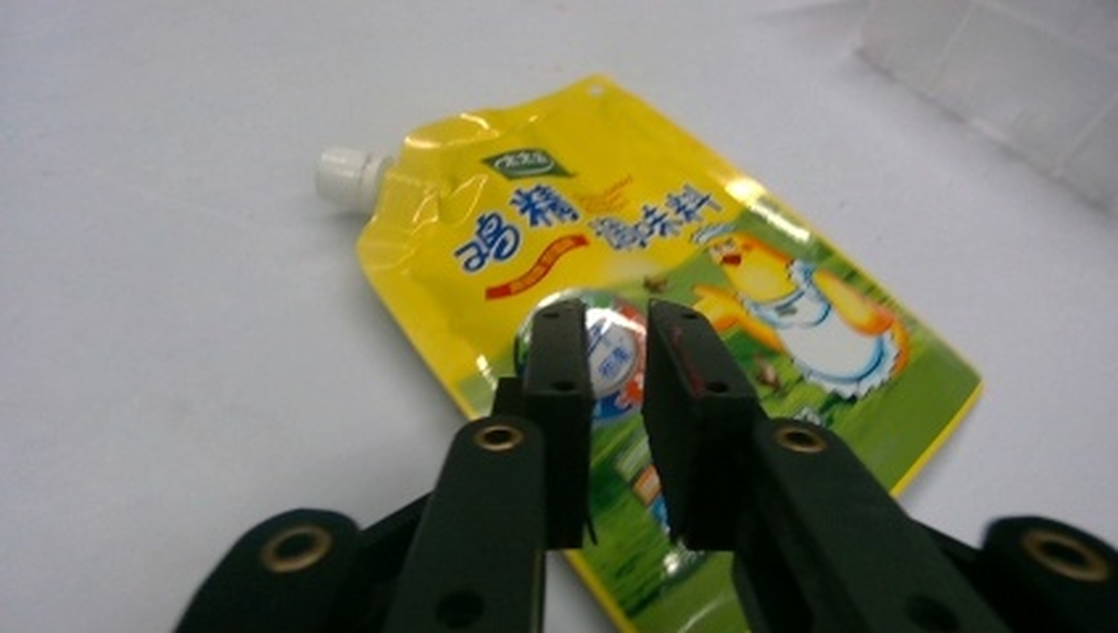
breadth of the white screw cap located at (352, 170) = 23 millimetres
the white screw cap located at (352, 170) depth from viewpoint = 202 millimetres
